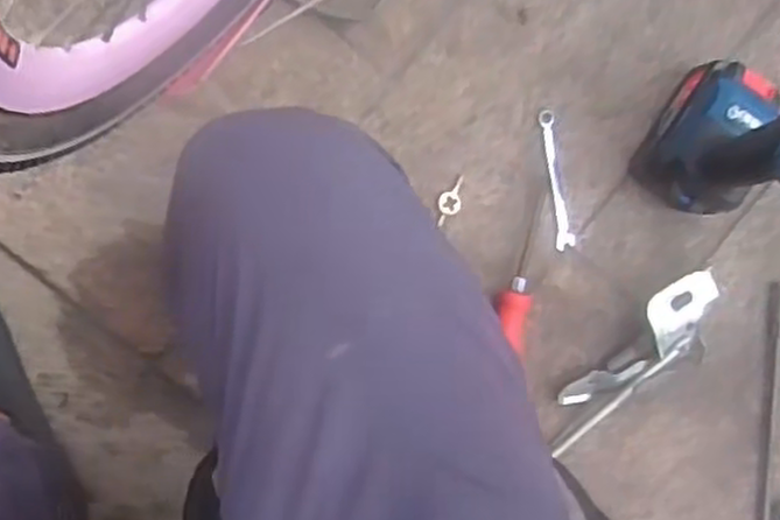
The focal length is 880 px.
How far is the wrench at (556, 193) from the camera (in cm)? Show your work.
Edges: (547, 109), (566, 249)
True span parallel to the image plane: about 11.7 cm
Span in the image = sqrt((566 - 547)^2 + (249 - 109)^2) = 141 px
Distance from the camera = focal length * true span / span in the image = 880 * 11.7 / 141 = 73.0 cm
